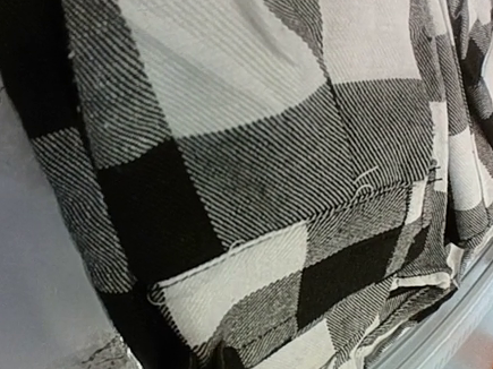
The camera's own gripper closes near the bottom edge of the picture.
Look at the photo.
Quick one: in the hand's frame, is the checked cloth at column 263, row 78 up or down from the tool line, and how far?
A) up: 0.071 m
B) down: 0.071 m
A

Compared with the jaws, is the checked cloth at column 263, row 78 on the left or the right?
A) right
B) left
A

